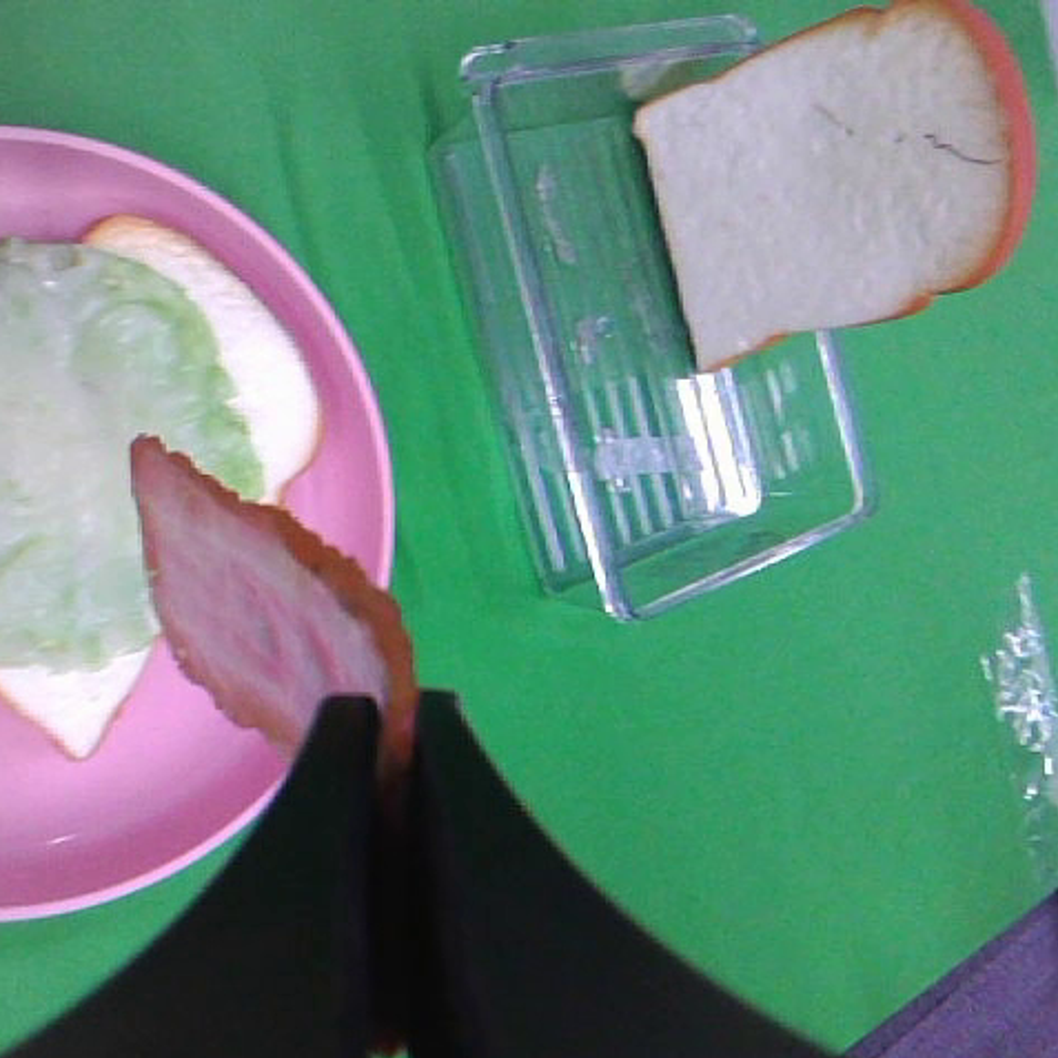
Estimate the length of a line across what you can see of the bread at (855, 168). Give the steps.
Physical span ≈ 13.1 cm
Endpoints: (662, 223), (1029, 120)
Span in pixels = √((1029 − 662)² + (223 − 120)²) = 381 px
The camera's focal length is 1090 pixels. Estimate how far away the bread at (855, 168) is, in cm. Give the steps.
Depth = focal length × physical span ÷ span in pixels = 1090 × 13.1 ÷ 381 = 37.5 cm
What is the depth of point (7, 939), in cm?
31.2
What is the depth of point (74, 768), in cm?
31.5
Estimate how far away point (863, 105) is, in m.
0.365
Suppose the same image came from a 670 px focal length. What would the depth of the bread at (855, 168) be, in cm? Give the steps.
Depth = focal length × physical span ÷ span in pixels = 670 × 13.1 ÷ 381 = 23.0 cm
